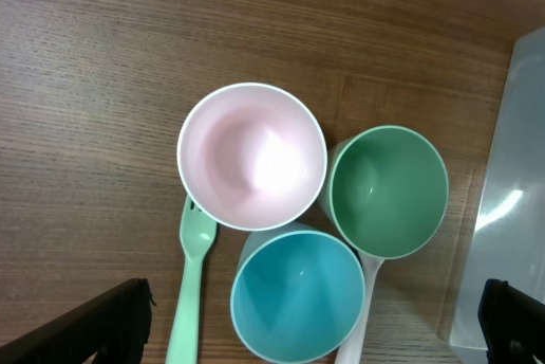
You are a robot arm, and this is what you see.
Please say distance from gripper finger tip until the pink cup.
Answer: The gap is 0.175 m.
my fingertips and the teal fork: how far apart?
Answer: 0.174 m in a straight line.
